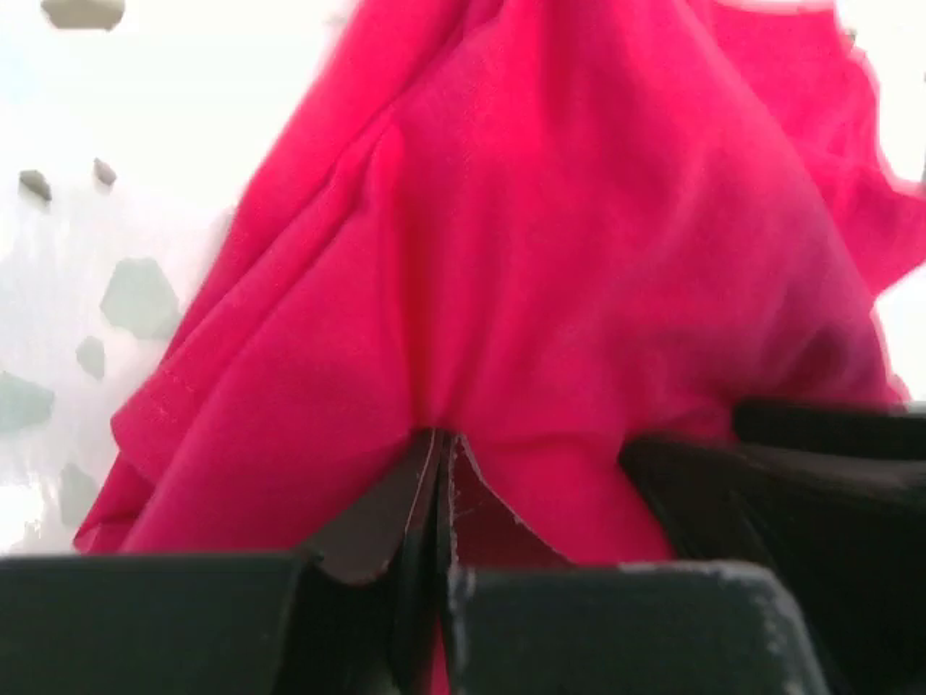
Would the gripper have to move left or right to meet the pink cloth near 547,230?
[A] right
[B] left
A
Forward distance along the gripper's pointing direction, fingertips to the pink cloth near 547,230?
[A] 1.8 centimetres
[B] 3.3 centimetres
B
